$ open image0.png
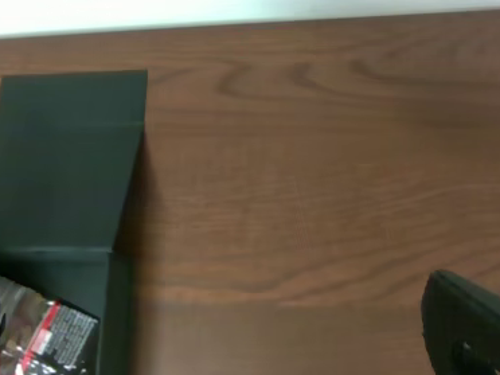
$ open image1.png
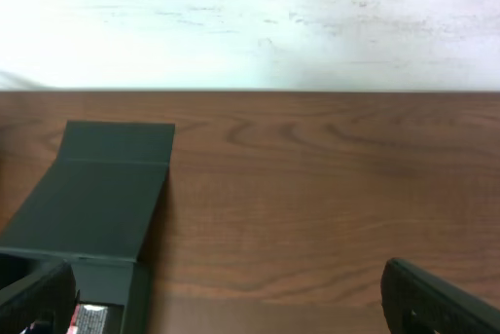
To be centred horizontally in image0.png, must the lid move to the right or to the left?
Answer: right
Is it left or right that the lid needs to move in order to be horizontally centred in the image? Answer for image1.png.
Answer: right
